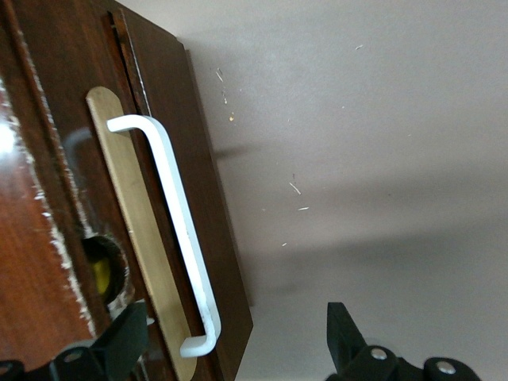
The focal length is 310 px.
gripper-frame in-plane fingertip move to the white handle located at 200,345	left: 2.7 centimeters, down: 4.2 centimeters
